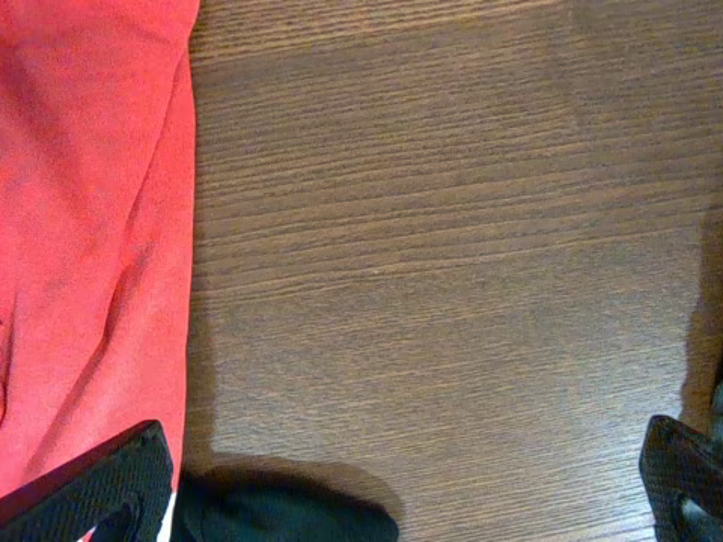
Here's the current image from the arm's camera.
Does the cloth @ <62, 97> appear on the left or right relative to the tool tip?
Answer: Left.
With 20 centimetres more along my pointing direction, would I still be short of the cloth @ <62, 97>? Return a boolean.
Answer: False
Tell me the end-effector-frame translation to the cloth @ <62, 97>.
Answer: 13.7 centimetres left / 5.0 centimetres up / 13.2 centimetres forward.
